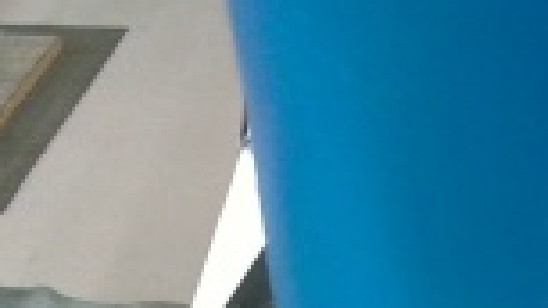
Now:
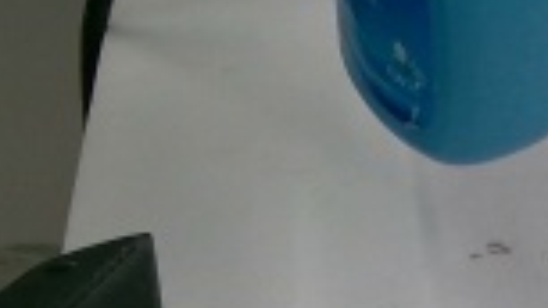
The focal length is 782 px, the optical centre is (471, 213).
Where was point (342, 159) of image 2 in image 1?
hidden
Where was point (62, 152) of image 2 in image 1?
[216, 191]
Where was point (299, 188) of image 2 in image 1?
hidden
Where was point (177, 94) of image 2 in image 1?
hidden
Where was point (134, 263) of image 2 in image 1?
on the gripper
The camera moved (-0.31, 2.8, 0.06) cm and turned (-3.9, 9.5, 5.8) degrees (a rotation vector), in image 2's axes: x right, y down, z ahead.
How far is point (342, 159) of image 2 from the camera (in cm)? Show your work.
Same point in image 1: hidden, so can't triangulate
Estimated depth: about 33.1 cm
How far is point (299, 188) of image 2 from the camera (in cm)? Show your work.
Same point in image 1: hidden, so can't triangulate
Estimated depth: about 31.9 cm
